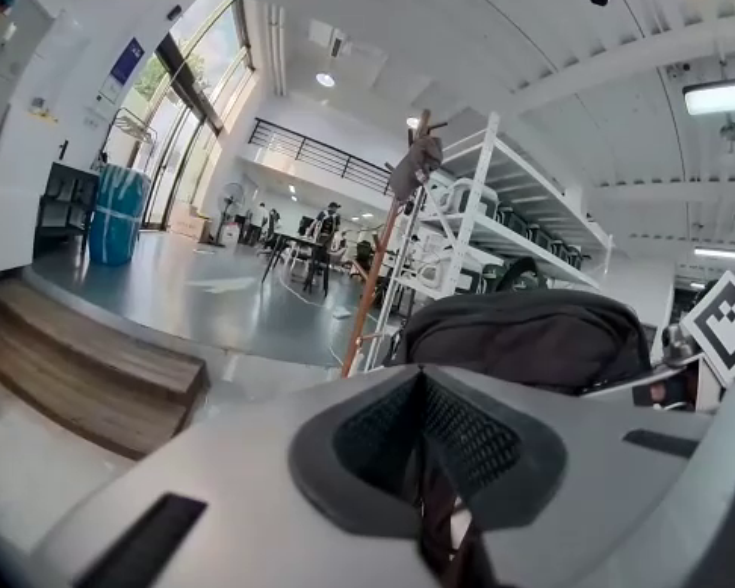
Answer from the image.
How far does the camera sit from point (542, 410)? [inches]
I'd say 2.6 in.
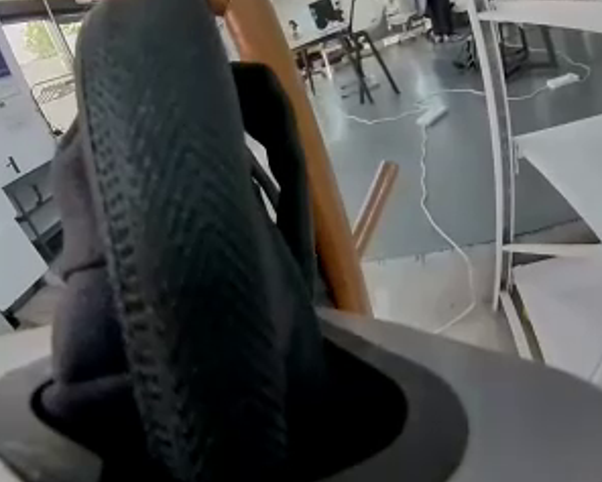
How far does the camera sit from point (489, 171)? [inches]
I'd say 52.0 in.
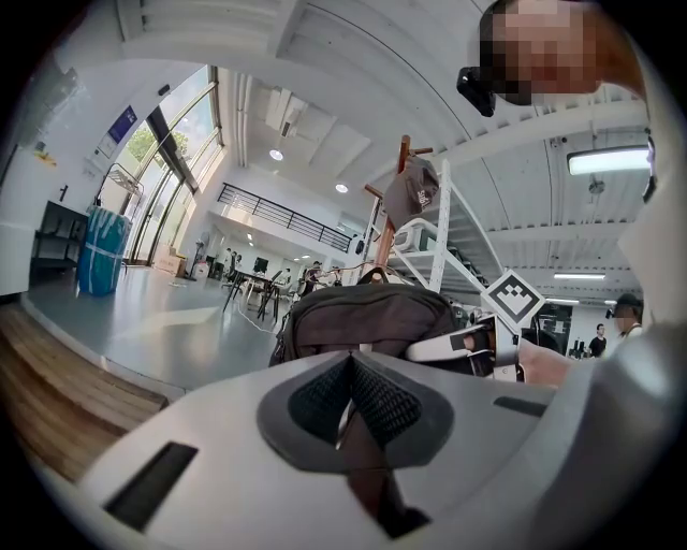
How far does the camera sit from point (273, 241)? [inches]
I'd say 219.2 in.
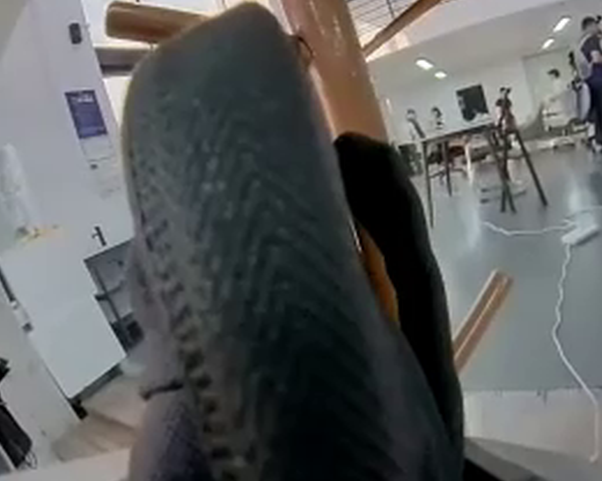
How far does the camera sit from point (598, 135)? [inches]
I'd say 120.8 in.
